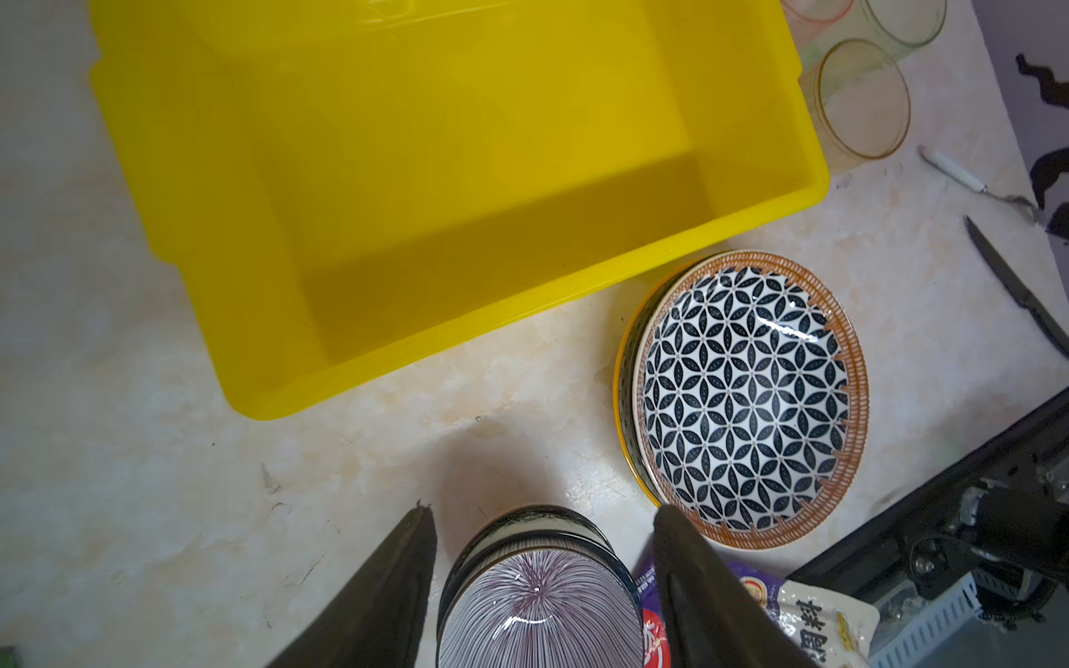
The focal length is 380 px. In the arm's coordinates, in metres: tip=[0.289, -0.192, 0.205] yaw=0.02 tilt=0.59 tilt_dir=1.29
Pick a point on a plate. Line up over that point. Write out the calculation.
Plate: pixel (751, 379)
Where the gripper would land: (485, 418)
Offset right in the image ≈ 0.223 m
Offset up in the image ≈ 0.025 m
Image right, in the arm's axes = (cos(yaw), sin(yaw)) = (cos(0.02), sin(0.02)) = (1.000, 0.020)
Image up, in the arm's axes = (-sin(yaw), cos(yaw)) = (-0.020, 1.000)
Move = offset right × image right + offset up × image up = 0.223 × (1.000, 0.020) + 0.025 × (-0.020, 1.000) = (0.223, 0.029) m
Goal = tip + move = (0.289, -0.192) + (0.223, 0.029) = (0.512, -0.163) m
Length of the move = √(0.223² + 0.029²) = 0.225 m
Lined up before the move (within 0.02 m)? 0.225 ≥ 0.02, so no
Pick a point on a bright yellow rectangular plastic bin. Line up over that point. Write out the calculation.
Bright yellow rectangular plastic bin: pixel (402, 172)
Where the gripper would land: (485, 418)
Offset right in the image ≈ -0.063 m
Offset up in the image ≈ 0.171 m
Image right, in the arm's axes = (cos(yaw), sin(yaw)) = (cos(0.02), sin(0.02)) = (1.000, 0.020)
Image up, in the arm's axes = (-sin(yaw), cos(yaw)) = (-0.020, 1.000)
Move = offset right × image right + offset up × image up = -0.063 × (1.000, 0.020) + 0.171 × (-0.020, 1.000) = (-0.066, 0.170) m
Goal = tip + move = (0.289, -0.192) + (-0.066, 0.170) = (0.223, -0.022) m
Length of the move = √((-0.066)² + 0.170²) = 0.182 m
Lined up before the move (within 0.02 m)? 0.182 ≥ 0.02, so no
